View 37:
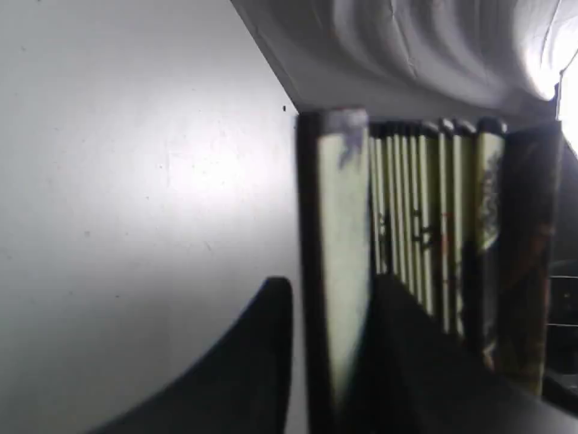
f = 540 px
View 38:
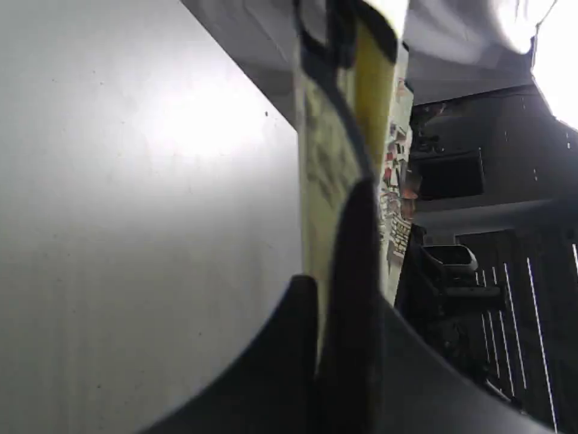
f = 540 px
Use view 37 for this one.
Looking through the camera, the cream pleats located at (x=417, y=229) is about 5.6 inches away.
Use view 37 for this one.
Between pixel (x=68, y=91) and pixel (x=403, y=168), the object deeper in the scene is pixel (x=68, y=91).
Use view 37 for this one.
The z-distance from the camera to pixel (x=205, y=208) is 11.0 inches.
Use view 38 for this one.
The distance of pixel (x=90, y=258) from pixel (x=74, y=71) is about 3.8 inches.
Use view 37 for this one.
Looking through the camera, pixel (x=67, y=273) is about 6.6 inches away.
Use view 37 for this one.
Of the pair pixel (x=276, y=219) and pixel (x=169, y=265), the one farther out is pixel (x=276, y=219).
